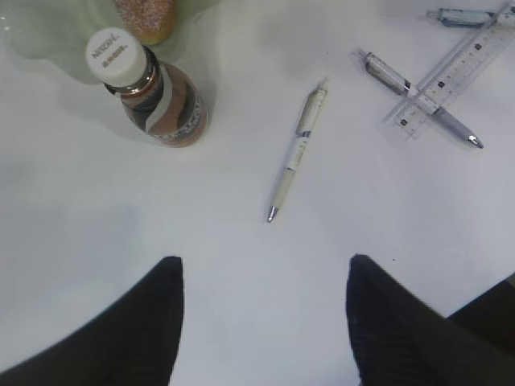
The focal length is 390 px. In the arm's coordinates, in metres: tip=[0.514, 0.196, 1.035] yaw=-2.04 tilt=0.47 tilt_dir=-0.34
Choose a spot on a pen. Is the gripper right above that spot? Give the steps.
Pen: at (317, 96)
Where the gripper would land: (279, 238)
Offset right in the picture ≈ 0.037 m
Offset up in the picture ≈ 0.135 m
Picture right, in the arm's axes = (cos(yaw), sin(yaw)) = (cos(-2.04), sin(-2.04)) = (-0.452, -0.892)
Picture up, in the arm's axes = (-sin(yaw), cos(yaw)) = (0.892, -0.452)
Move = offset right × picture right + offset up × picture up = 0.037 × (-0.452, -0.892) + 0.135 × (0.892, -0.452) = (0.104, -0.094) m
Target = tip + move = (0.514, 0.196) + (0.104, -0.094) = (0.618, 0.102) m
Distance to move = √(0.104² + (-0.094)²) = 0.140 m
Lined up (within 0.02 m)? 0.140 ≥ 0.02, so no
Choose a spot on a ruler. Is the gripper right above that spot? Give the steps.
Ruler: at (467, 60)
Where the gripper would land: (279, 238)
Offset right in the picture ≈ 0.175 m
Offset up in the picture ≈ 0.167 m
Picture right, in the arm's axes = (cos(yaw), sin(yaw)) = (cos(-2.04), sin(-2.04)) = (-0.452, -0.892)
Picture up, in the arm's axes = (-sin(yaw), cos(yaw)) = (0.892, -0.452)
Move = offset right × picture right + offset up × picture up = 0.175 × (-0.452, -0.892) + 0.167 × (0.892, -0.452) = (0.070, -0.232) m
Target = tip + move = (0.514, 0.196) + (0.070, -0.232) = (0.584, -0.036) m
Distance to move = √(0.070² + (-0.232)²) = 0.242 m
Lined up (within 0.02 m)? 0.242 ≥ 0.02, so no
